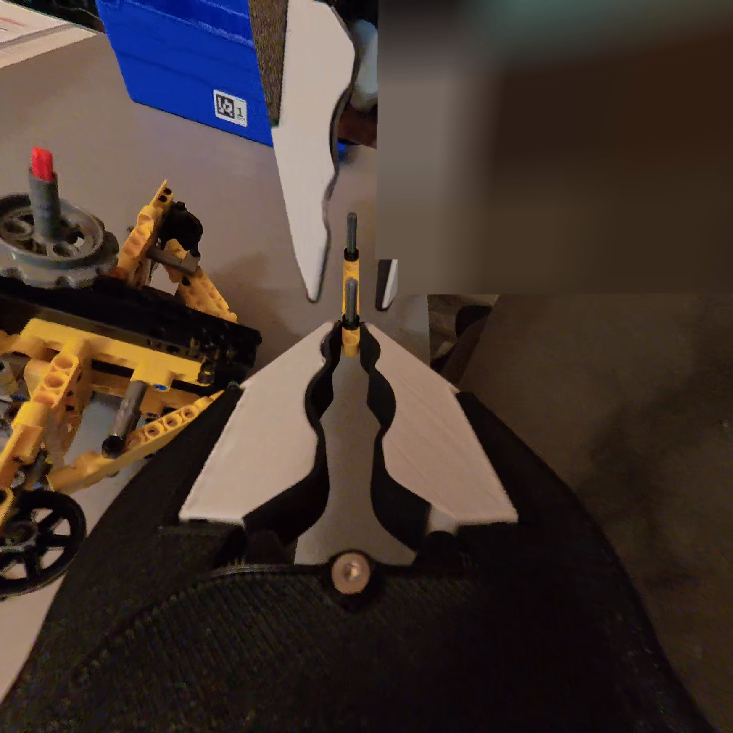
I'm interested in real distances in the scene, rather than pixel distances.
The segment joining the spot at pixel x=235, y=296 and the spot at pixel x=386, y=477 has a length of 27 cm.
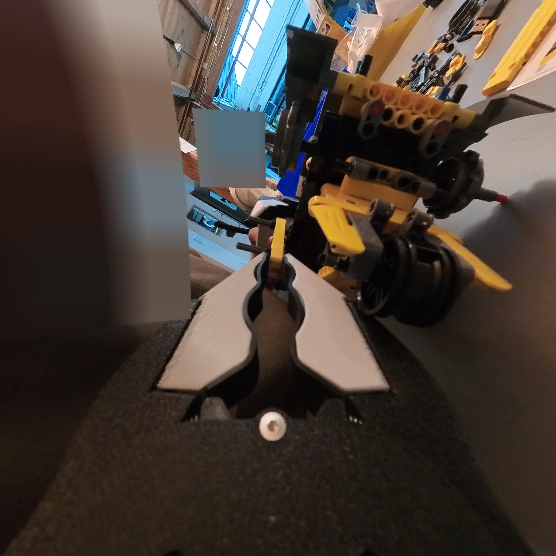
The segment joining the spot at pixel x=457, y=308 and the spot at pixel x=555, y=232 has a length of 6 cm.
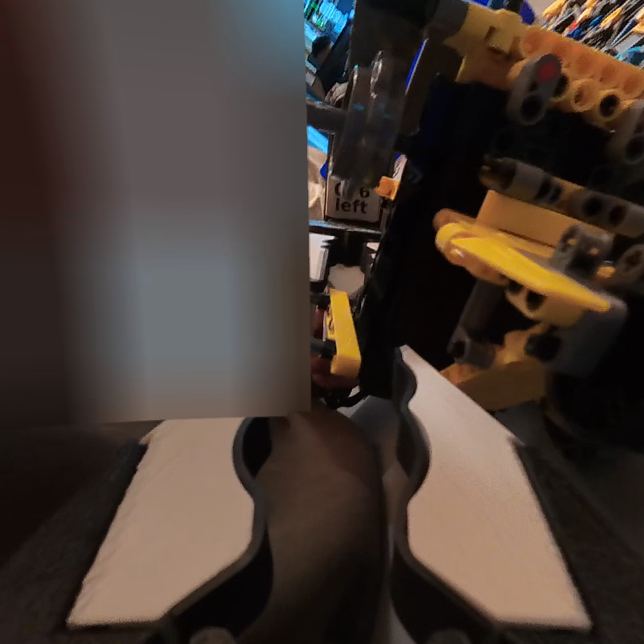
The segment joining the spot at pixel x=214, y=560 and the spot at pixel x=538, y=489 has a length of 6 cm.
